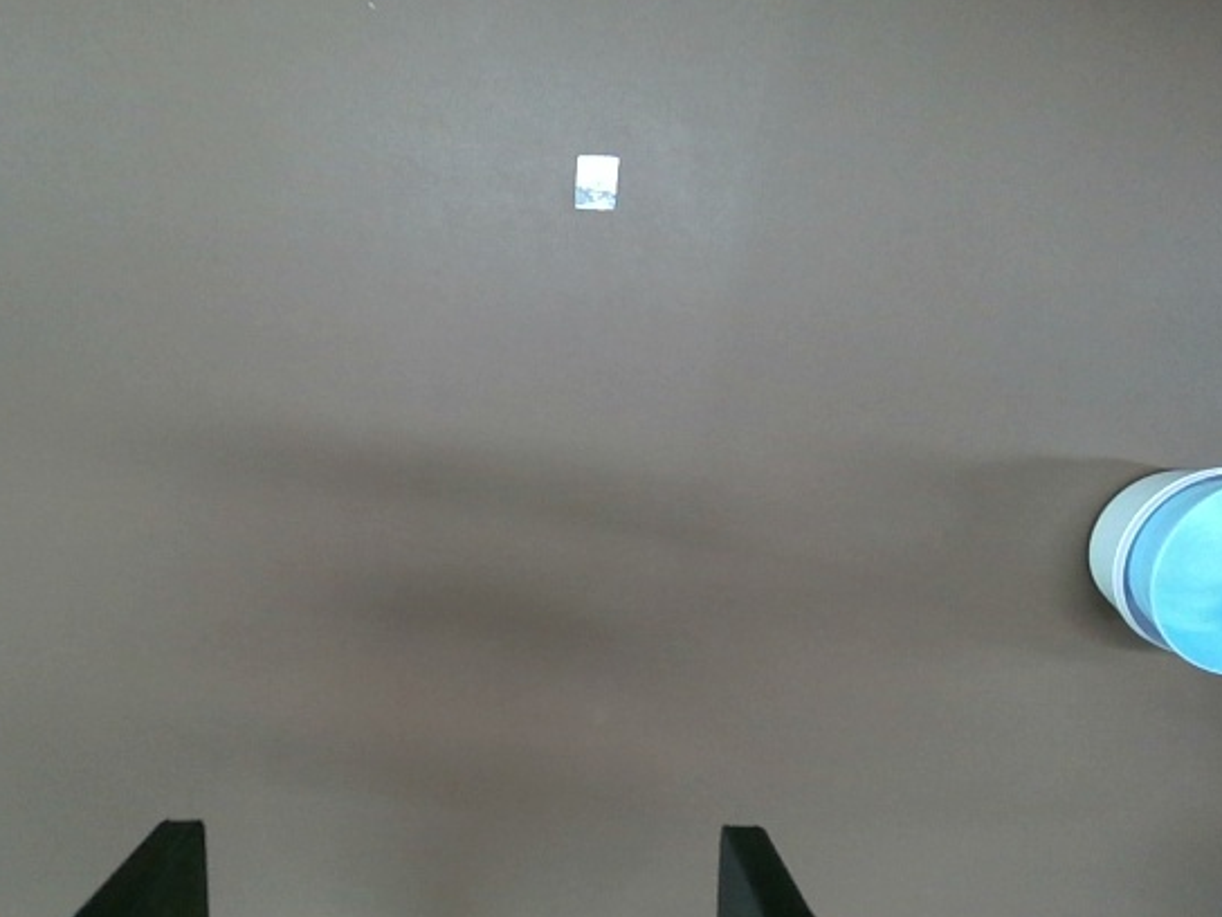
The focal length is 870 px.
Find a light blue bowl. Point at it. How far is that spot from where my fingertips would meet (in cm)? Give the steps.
Where the fingertips would meet: pixel (466, 842), depth ~ 16.4 cm
Light blue bowl: pixel (1180, 558), depth ~ 50.2 cm
Ahead = object depth - fingertip depth = 50.2 - 16.4 = 33.8 cm
Right of the fingertips ~ 39.4 cm
Down from the fingertips ~ -3.6 cm
Total distance = sqrt(ahead**2 + right**2 + down**2) = sqrt(33.8**2 + 39.4**2 + (-3.6)**2) = 52.0 cm
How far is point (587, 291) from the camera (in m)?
0.536
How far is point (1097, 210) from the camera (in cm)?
52.2
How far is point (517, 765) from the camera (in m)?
0.617
